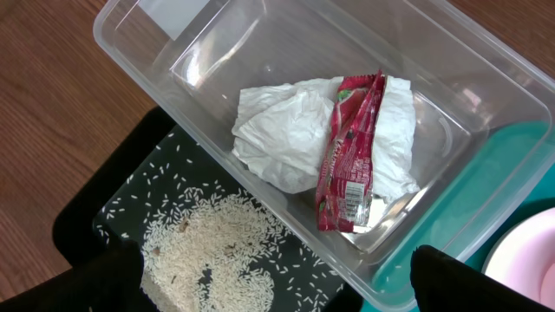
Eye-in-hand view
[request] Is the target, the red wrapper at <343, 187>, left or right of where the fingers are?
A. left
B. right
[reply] B.
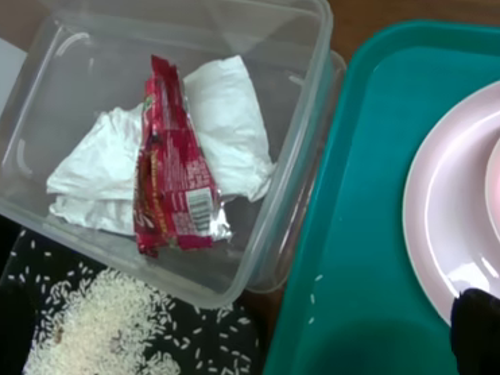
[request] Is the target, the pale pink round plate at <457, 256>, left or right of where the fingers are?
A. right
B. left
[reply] A.
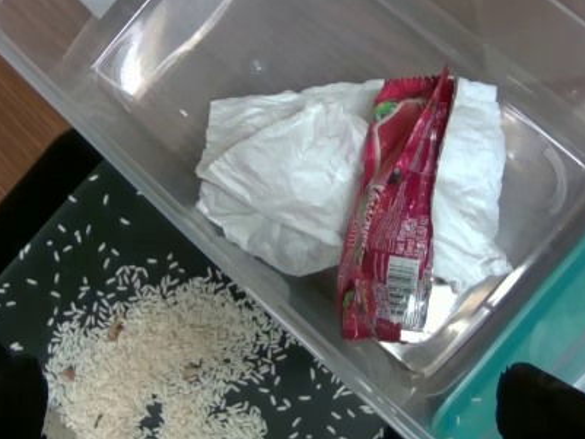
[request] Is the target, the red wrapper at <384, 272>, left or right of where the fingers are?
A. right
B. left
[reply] A.
